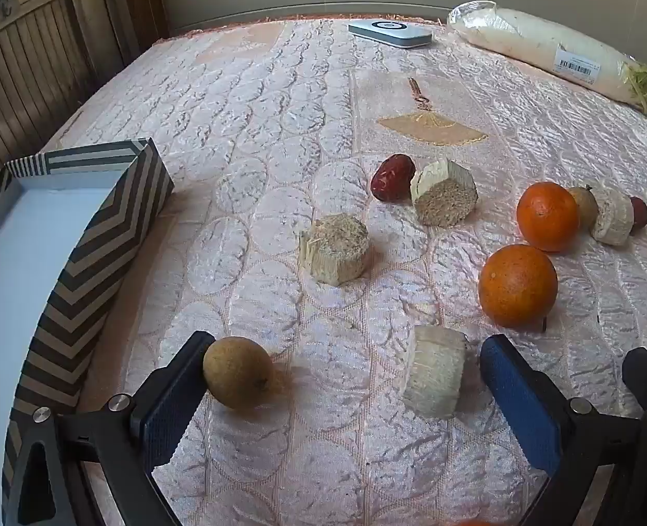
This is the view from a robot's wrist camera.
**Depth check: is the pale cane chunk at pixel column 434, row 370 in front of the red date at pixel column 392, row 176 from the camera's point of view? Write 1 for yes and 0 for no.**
1

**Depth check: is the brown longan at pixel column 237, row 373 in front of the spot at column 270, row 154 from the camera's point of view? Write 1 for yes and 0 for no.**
1

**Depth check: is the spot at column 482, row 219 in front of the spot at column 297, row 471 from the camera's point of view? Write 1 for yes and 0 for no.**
0

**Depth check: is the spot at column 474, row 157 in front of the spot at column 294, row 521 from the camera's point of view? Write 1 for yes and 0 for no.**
0

